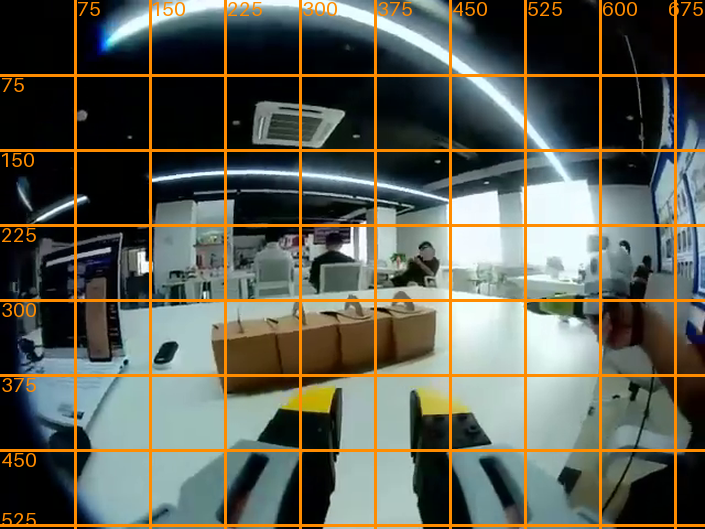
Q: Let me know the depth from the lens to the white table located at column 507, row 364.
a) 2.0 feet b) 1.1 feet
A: b
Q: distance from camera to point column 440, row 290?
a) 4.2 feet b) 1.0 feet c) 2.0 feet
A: a
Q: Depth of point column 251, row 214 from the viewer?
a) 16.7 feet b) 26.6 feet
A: a
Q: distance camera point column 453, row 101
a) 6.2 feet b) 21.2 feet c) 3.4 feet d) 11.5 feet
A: a
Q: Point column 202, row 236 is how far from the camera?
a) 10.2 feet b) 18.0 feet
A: a
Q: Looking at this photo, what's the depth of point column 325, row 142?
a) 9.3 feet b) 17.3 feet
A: a
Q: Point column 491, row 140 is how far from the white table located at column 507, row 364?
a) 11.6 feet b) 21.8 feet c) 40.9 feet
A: a
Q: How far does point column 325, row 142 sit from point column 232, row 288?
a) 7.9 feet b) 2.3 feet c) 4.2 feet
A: a
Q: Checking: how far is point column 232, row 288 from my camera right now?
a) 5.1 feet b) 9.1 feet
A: b
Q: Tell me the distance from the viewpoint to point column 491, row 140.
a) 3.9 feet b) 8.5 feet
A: b
